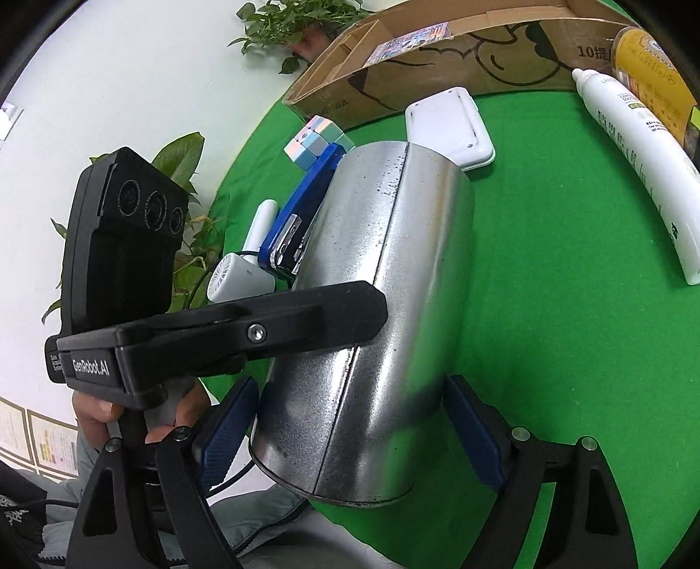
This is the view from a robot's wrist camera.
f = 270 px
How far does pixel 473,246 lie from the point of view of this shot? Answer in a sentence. The distance from the camera to pixel 473,246 is 16.5 centimetres.
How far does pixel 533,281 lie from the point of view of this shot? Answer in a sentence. The distance from the camera to pixel 533,281 is 13.4 centimetres.
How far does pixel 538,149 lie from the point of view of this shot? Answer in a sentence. The distance from the camera to pixel 538,149 is 14.2 centimetres.
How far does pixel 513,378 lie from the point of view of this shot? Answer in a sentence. The distance from the camera to pixel 513,378 is 12.8 centimetres.
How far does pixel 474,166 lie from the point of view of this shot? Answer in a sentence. The distance from the camera to pixel 474,166 is 16.7 centimetres.
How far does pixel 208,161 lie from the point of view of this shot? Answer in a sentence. The distance from the camera to pixel 208,161 is 69.9 centimetres.
